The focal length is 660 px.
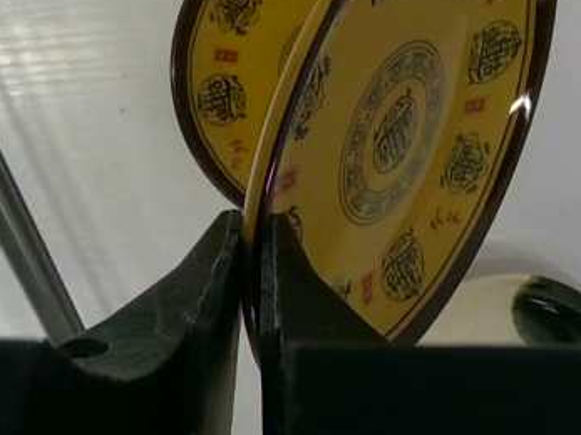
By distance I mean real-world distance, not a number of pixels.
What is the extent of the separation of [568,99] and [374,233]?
6.67 inches

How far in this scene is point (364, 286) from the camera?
0.689 ft

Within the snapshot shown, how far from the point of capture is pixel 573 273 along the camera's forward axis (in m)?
0.351

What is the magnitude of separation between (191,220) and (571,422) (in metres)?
0.278

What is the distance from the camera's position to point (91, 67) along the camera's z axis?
0.906 ft

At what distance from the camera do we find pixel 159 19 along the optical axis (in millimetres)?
275

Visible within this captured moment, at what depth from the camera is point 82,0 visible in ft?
0.876

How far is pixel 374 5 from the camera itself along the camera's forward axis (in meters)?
0.167

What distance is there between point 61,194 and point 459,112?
0.176 meters

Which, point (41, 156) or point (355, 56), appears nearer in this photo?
point (355, 56)

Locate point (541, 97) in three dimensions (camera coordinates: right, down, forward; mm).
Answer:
(123, -59, 317)

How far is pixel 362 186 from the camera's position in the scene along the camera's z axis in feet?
0.648

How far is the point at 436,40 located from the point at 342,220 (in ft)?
0.203

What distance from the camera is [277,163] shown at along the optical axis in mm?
134

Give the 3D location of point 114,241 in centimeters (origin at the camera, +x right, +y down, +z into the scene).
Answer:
(-8.0, 1.1, 30.1)

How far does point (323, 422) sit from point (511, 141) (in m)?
0.215

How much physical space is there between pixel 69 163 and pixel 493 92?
0.180 m

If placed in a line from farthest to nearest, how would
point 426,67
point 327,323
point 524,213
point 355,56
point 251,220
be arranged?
1. point 524,213
2. point 426,67
3. point 355,56
4. point 251,220
5. point 327,323

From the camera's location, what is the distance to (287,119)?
13.2cm

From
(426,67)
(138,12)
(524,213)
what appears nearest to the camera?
(426,67)

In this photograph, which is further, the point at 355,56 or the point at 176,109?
the point at 176,109

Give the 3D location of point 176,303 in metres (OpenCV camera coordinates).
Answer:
(-0.016, 0.012, 0.092)

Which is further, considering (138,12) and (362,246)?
(138,12)
